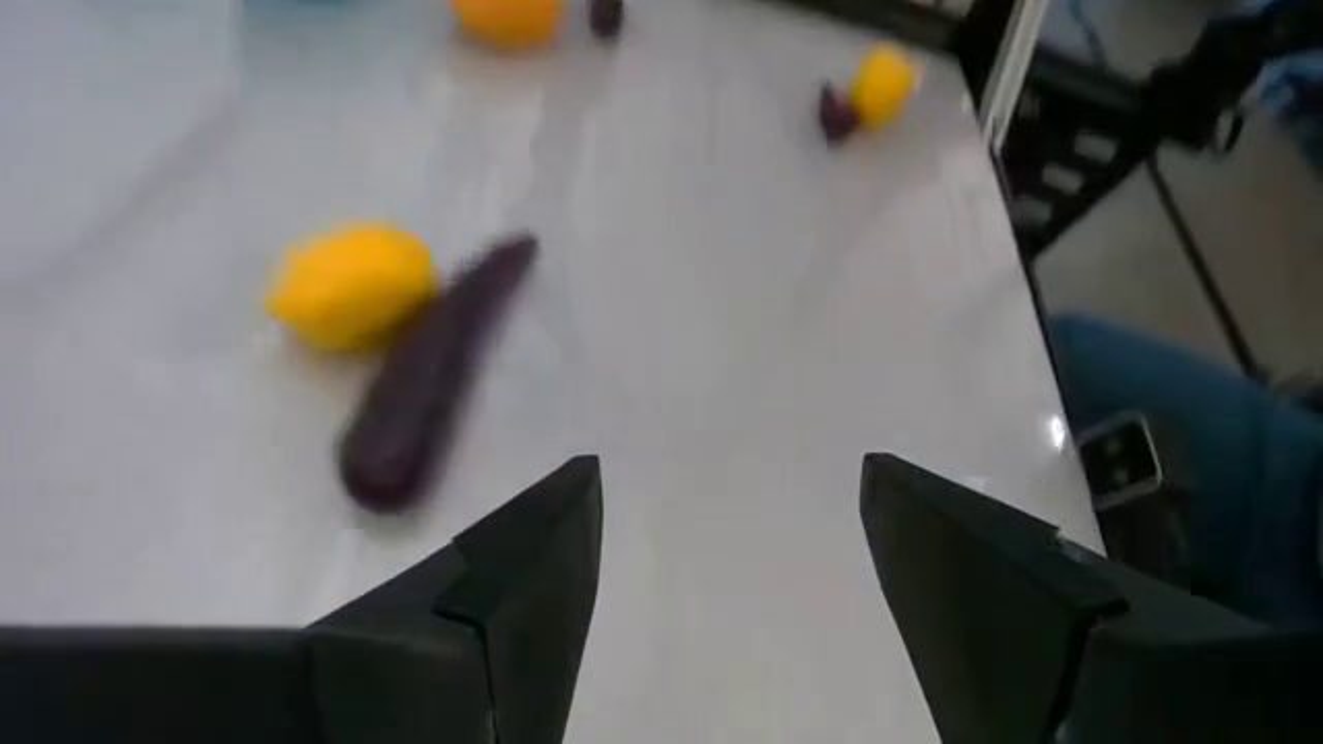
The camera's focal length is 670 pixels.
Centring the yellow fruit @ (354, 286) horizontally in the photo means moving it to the right.
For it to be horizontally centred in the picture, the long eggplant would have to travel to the right.
